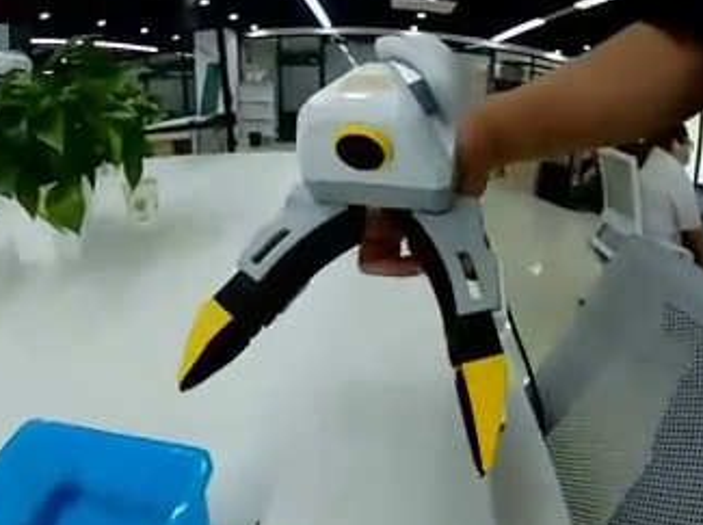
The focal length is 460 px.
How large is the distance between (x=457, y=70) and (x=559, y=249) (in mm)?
3738

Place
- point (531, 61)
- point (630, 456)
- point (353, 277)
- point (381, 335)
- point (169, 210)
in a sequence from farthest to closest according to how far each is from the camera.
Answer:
point (531, 61) → point (169, 210) → point (353, 277) → point (381, 335) → point (630, 456)

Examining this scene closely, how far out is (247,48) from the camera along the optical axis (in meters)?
5.67

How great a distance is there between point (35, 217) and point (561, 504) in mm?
651

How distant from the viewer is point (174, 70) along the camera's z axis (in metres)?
5.08

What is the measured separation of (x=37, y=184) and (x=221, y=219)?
35.7 centimetres

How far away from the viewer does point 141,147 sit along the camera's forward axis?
59.9cm

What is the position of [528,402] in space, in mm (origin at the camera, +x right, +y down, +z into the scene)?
(152, 108, 349)

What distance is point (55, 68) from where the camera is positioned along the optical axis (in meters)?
0.53

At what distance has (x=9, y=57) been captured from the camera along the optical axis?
102.4 cm

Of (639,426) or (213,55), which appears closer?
(639,426)

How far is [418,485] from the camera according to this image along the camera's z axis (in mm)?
261

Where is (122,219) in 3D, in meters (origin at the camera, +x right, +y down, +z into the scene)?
(-0.440, -0.098, 0.815)

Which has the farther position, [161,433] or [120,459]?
[161,433]

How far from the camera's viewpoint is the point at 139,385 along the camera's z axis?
1.089 feet

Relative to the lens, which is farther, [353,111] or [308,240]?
[308,240]

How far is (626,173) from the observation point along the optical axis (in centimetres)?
179.0

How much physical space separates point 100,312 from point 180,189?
696mm

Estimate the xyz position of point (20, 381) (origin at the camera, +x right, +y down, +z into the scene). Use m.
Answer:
(-0.290, 0.097, 0.317)

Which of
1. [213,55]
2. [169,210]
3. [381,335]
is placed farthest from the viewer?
[213,55]

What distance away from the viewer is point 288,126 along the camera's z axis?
238.23 inches

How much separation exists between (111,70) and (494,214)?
4125 mm

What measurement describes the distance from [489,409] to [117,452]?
0.19m
